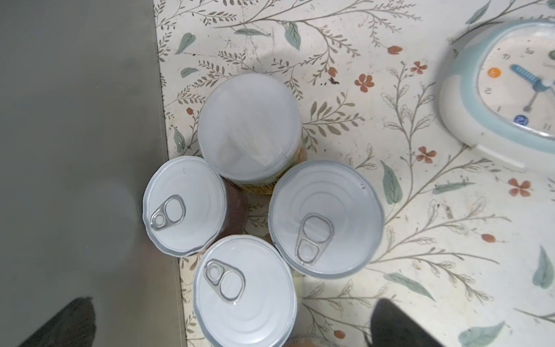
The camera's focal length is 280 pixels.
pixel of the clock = [542, 91]
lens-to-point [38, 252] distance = 13.5 cm
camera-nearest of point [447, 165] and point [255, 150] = point [255, 150]
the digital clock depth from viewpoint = no digital clock in view
